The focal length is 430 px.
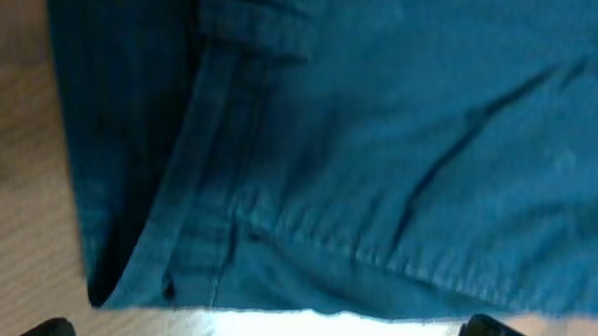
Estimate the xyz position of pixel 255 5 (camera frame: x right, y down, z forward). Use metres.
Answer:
(-0.014, -0.050, 0.134)

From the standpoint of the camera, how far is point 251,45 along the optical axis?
0.448 ft

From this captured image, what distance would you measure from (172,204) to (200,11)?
6.0cm

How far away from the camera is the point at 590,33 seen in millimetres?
168

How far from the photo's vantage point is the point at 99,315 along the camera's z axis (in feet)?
0.474

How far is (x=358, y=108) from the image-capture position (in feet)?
0.496

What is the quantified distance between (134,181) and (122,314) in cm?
5.0

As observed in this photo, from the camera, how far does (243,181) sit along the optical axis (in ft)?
0.462

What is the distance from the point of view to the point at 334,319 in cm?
17.2

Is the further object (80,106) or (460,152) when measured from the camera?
(460,152)

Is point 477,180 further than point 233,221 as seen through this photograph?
Yes

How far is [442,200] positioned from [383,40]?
0.063 metres

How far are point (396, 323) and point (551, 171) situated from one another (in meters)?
0.087

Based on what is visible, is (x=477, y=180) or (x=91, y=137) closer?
(x=91, y=137)

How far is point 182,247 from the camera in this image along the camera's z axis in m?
0.134

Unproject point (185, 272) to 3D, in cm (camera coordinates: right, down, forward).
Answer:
(-3.7, 3.4, 13.5)

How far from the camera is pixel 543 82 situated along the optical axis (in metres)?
0.167

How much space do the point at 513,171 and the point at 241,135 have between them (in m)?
0.107

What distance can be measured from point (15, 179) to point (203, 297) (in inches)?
2.83

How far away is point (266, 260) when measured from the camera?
5.74 inches

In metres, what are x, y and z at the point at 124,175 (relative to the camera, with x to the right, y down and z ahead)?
(-0.057, 0.002, 0.135)
